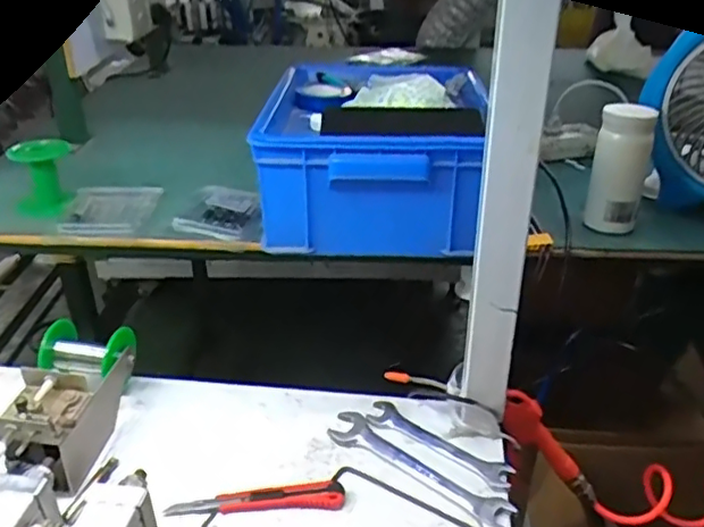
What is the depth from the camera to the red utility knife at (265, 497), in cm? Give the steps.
Edge pixels: (165, 509), (344, 503)
Actual span across the line of sight: about 16.1 cm
Span in pixels = sqrt((344 - 165)^2 + (509 - 503)^2) = 179 px
Focal length: about 650 px
Distance from the camera = focal length * actual span / span in pixels = 650 * 16.1 / 179 = 58.5 cm
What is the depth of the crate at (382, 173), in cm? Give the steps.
Edge pixels: (247, 142), (484, 142)
Actual span across the line of sight: about 28.2 cm
Span in pixels = 484 - 247 = 237 px
Distance from the camera = focal length * actual span / span in pixels = 650 * 28.2 / 237 = 77.3 cm
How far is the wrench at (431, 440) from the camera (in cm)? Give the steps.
Edge pixels: (368, 414), (508, 485)
Actual span across the line of sight: about 15.4 cm
Span in pixels = sqrt((508 - 368)^2 + (485 - 414)^2) = 157 px
Distance from the camera = focal length * actual span / span in pixels = 650 * 15.4 / 157 = 63.8 cm
